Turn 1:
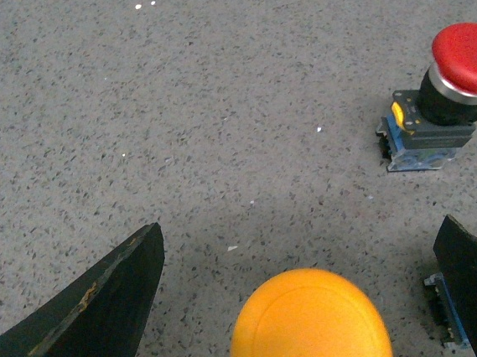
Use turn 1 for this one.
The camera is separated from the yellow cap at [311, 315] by 3.1 inches.
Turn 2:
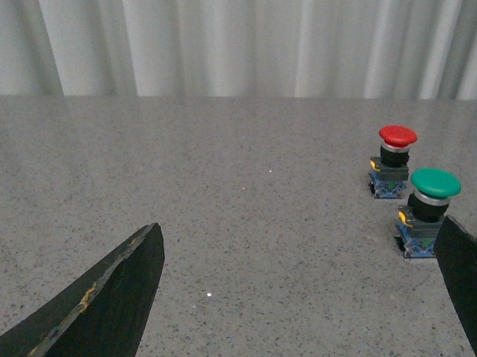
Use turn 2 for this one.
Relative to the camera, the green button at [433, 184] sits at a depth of 10.6 inches.
